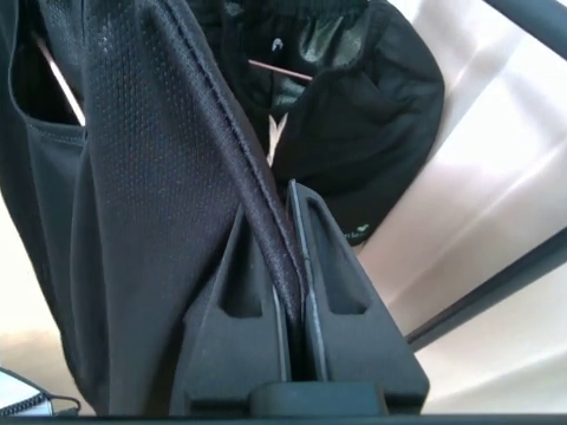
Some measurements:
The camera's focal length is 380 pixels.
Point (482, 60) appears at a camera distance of 54.2cm.
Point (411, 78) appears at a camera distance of 53.1cm.
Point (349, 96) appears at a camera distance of 52.1cm.
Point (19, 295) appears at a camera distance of 103.7cm.
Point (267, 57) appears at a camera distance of 52.6cm.
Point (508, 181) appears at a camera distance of 56.0cm.
